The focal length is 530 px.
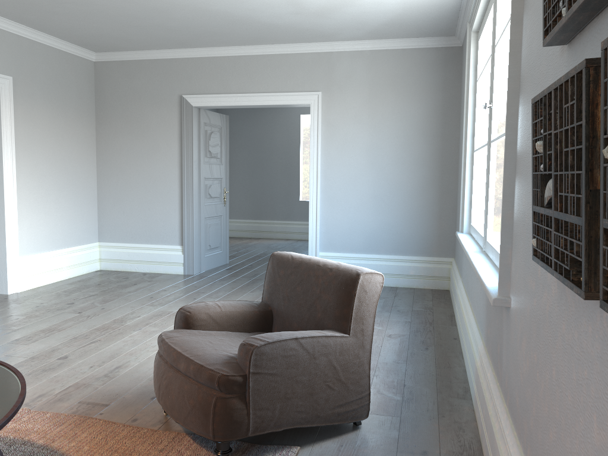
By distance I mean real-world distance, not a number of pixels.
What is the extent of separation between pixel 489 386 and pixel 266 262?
17.6 feet

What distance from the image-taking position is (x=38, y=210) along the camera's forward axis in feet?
19.0

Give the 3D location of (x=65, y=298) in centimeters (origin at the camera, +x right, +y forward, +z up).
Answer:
(-237, 522, -74)

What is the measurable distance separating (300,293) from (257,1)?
2.93 metres

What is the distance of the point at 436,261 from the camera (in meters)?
5.88

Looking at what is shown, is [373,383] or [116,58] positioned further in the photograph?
[116,58]

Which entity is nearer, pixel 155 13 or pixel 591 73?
pixel 591 73

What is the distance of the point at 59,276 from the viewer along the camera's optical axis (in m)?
6.08

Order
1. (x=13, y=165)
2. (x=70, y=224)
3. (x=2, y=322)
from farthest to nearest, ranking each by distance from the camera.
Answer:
(x=70, y=224) → (x=13, y=165) → (x=2, y=322)

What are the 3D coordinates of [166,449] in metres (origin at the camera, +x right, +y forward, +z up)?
(-0.61, 2.35, -1.00)

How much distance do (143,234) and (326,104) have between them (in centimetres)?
283

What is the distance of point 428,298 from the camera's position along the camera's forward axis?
5410 mm

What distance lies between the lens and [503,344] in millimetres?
2170

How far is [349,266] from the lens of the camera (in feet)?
8.57

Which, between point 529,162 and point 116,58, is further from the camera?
point 116,58

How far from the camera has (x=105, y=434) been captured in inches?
97.8

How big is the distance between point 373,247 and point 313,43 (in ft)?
7.91

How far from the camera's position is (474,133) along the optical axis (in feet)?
14.0

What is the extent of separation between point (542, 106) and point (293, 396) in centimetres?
160

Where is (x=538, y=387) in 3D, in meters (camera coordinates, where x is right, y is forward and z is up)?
(0.67, 1.51, -0.47)

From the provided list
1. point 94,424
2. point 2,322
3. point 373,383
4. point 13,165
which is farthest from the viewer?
point 13,165

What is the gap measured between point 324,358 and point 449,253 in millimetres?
3814

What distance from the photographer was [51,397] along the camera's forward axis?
292 cm
